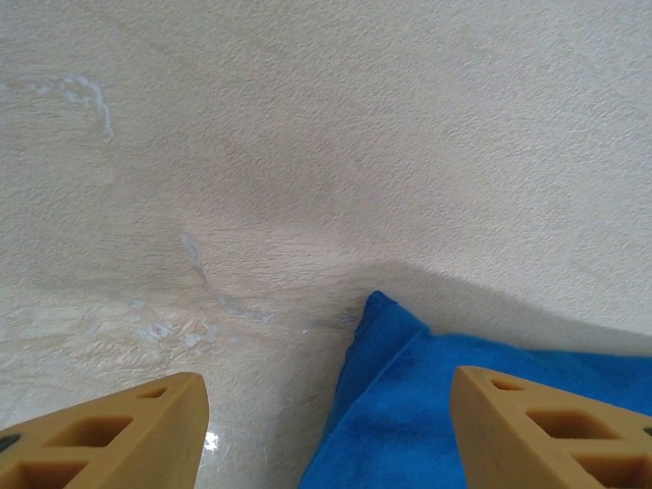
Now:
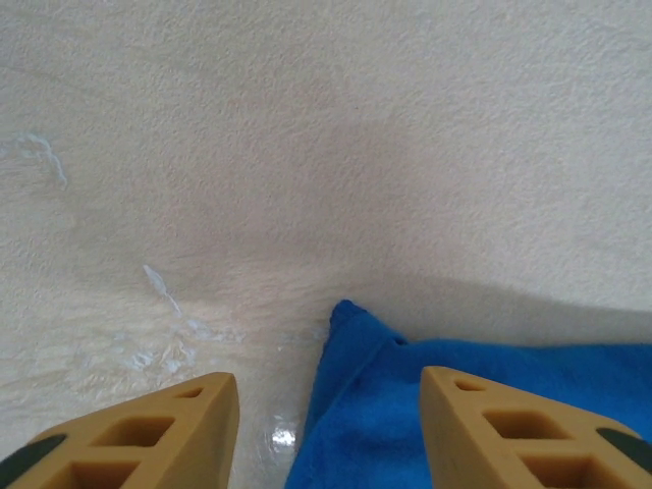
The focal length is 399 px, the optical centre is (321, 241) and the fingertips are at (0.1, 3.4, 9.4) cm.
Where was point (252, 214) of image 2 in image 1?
[303, 198]
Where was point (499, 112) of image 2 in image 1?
[531, 146]
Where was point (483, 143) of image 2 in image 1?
[514, 169]
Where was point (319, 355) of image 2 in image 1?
[347, 341]
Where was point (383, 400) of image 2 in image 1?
[406, 386]
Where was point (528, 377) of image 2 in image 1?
[529, 373]
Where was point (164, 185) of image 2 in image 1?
[220, 157]
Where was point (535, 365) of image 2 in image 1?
[537, 364]
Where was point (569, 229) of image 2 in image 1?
[567, 253]
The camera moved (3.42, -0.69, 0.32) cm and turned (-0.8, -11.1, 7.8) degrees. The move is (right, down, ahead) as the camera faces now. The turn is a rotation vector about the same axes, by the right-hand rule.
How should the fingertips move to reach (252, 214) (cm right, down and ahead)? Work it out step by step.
Match in image 1: (303, 198)
Lens distortion: small
With the camera's turn undone = (303, 198) rotated by (0.8, 11.1, -7.8) degrees = (374, 190)
Shift in x = 374 - 252 = 122 px
Pixels from centre = 374 - 321 = 53 px
Depth = (focal length × move right - pixels from centre × move ahead) / shift = (399 × 3.42 - 53 × 0.32) / 122 = (1364.58 - 16.96) / 122 = 1347.62 / 122 = 11.0 cm
Right of the camera = (x - centre x) × depth / focal length = (252 - 321) × 11.0 / 399 = -1.9 cm
Down from the camera = (y - centre y) × depth / focal length = (214 - 241) × 11.0 / 399 = -0.7 cm
Offset = (right, down, depth) - fingertips = (-1.9, -0.7, 11.0) - (0.1, 3.4, 9.4) = (-2.0, -4.1, 1.6) cm
Between the fingers? no
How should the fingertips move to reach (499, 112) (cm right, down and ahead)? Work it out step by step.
Match in image 1: (531, 146)
Lens distortion: small
With the camera's turn undone = (531, 146) rotated by (0.8, 11.1, -7.8) degrees = (625, 90)
Shift in x = 625 - 499 = 126 px
Pixels from centre = 625 - 321 = 304 px
Depth = (focal length × move right - pixels from centre × move ahead) / shift = (399 × 3.42 - 304 × 0.32) / 126 = (1364.58 - 97.28) / 126 = 1267.3 / 126 = 10.1 cm
Right of the camera = (x - centre x) × depth / focal length = (499 - 321) × 10.1 / 399 = 4.5 cm
Down from the camera = (y - centre y) × depth / focal length = (112 - 241) × 10.1 / 399 = -3.3 cm
Offset = (right, down, depth) - fingertips = (4.5, -3.3, 10.1) - (0.1, 3.4, 9.4) = (4.4, -6.7, 0.7) cm
Between the fingers? no
